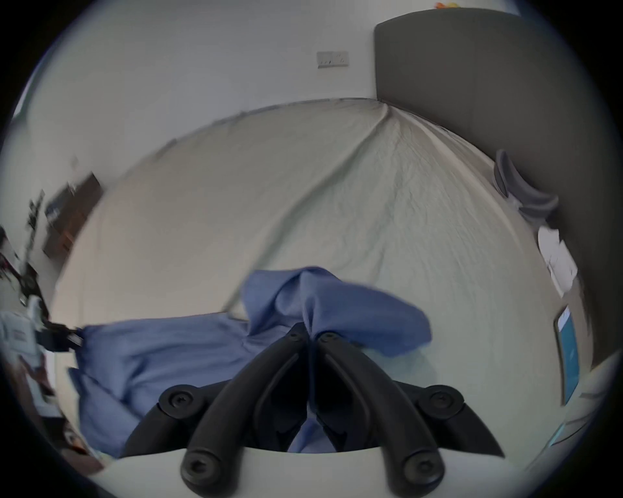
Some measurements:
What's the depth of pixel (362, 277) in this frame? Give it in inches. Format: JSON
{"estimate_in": 7.4}
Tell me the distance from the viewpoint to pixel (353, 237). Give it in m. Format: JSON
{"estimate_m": 0.219}
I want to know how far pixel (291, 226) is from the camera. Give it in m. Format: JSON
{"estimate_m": 0.242}
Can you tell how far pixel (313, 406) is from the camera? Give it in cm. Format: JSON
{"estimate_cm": 7.9}
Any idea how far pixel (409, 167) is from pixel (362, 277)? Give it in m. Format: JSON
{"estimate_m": 0.257}
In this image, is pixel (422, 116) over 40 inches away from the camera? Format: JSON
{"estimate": false}
